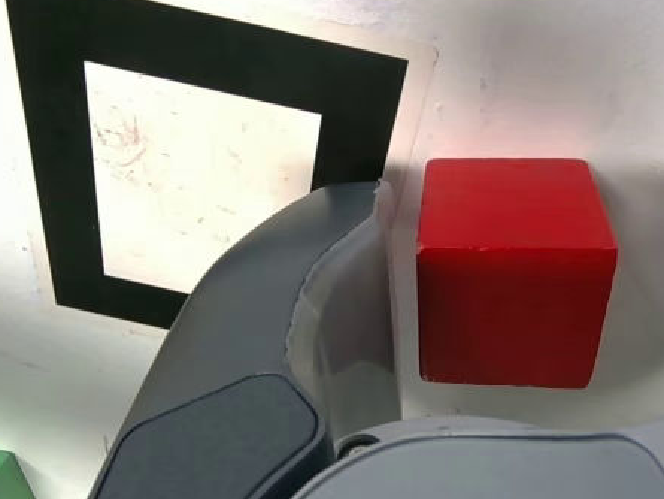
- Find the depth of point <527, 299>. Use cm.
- approx. 11.1 cm
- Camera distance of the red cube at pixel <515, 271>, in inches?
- approx. 4.3 in
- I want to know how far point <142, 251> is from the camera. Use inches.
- approx. 7.2 in
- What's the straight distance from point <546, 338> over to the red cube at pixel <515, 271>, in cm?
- approx. 1.7 cm
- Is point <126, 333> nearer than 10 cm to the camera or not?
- no
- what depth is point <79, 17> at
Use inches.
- approx. 5.6 in
